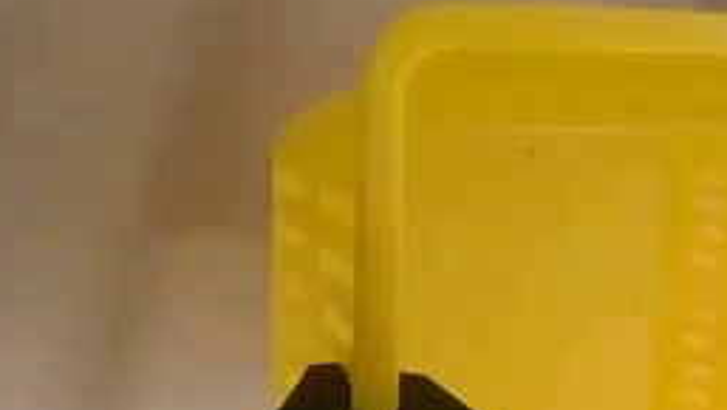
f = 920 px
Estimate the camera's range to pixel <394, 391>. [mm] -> 90 millimetres.
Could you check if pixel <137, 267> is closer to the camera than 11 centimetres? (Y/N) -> N.
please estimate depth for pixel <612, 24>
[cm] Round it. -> 9 centimetres.
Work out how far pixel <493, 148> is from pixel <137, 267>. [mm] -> 65 millimetres.
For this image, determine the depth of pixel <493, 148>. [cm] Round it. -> 16 centimetres.
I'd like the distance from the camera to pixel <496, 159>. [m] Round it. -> 0.17 metres.
